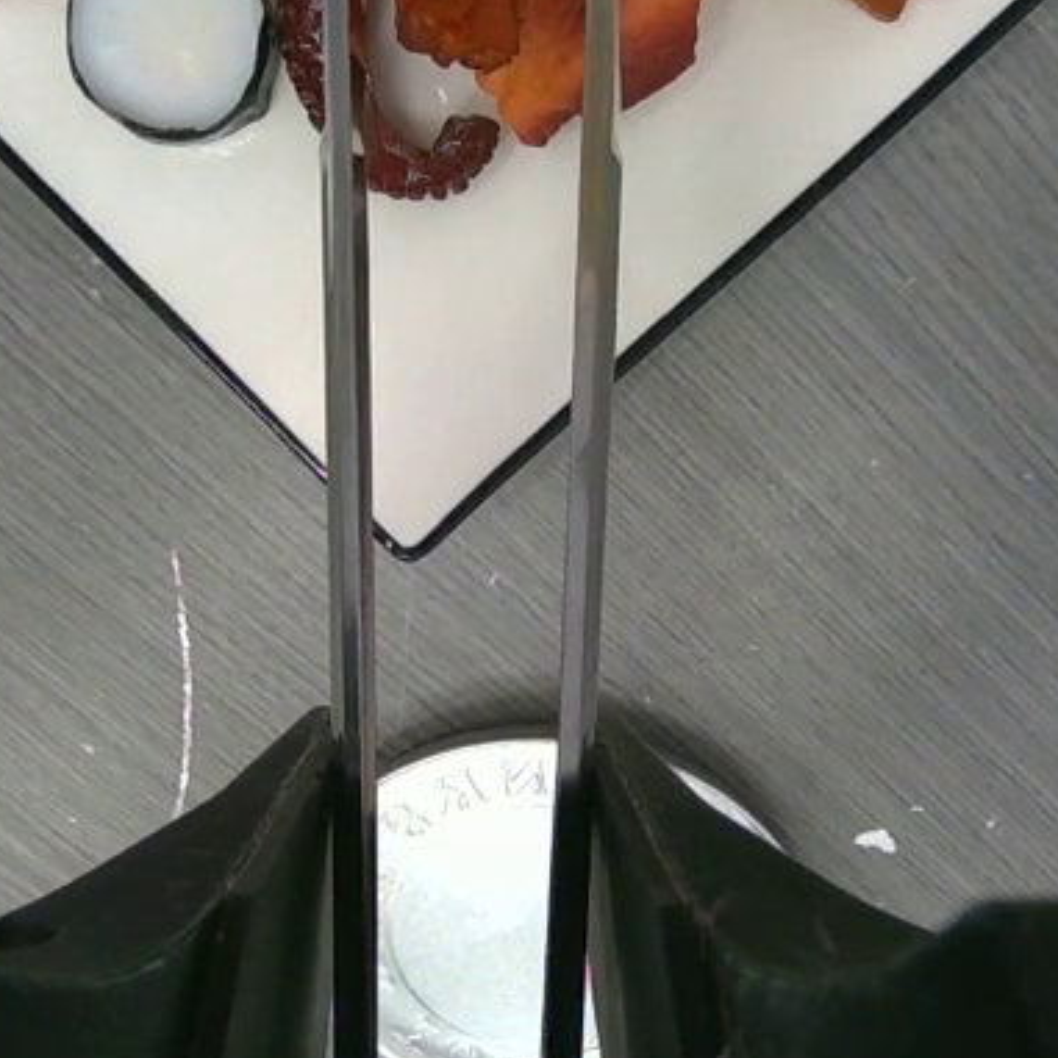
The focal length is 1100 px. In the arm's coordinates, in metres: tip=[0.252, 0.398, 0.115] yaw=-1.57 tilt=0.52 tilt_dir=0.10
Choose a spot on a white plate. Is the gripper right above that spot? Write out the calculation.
White plate: pixel (792, 76)
Where the gripper would land: (495, 524)
Error right in the image: about 0.052 m
Error up in the image: about 0.088 m
Image right, in the arm's axes = (cos(yaw), sin(yaw)) = (cos(-1.57), sin(-1.57)) = (0.001, -1.000)
Image up, in the arm's axes = (-sin(yaw), cos(yaw)) = (1.000, 0.001)
Move = error right * image right + error up * image up = 0.052 * (0.001, -1.000) + 0.088 * (1.000, 0.001) = (0.088, -0.052) m
Goal = tip + move = (0.252, 0.398) + (0.088, -0.052) = (0.340, 0.346) m
Distance to move = sqrt(0.088^2 + (-0.052)^2) = 0.102 m
Lined up (within 0.02 m)? 0.102 >= 0.02, so no
